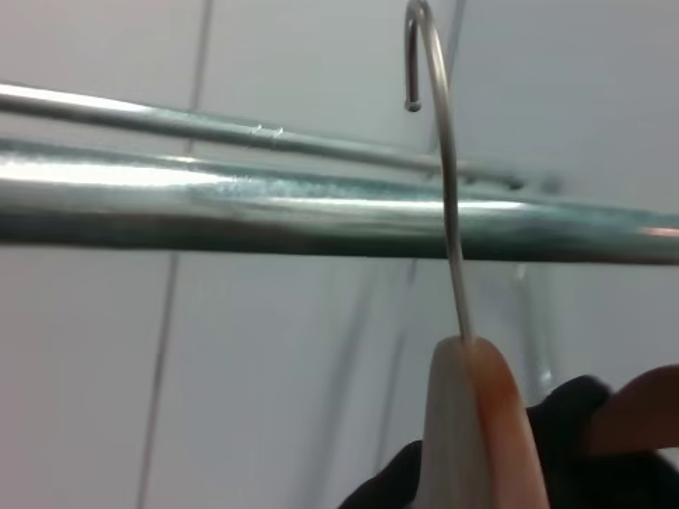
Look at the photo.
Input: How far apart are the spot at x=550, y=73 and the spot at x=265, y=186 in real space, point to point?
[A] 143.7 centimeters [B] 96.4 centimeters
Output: B
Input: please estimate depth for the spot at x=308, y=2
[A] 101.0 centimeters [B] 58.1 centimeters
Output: A
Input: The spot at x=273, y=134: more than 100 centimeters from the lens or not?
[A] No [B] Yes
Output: A
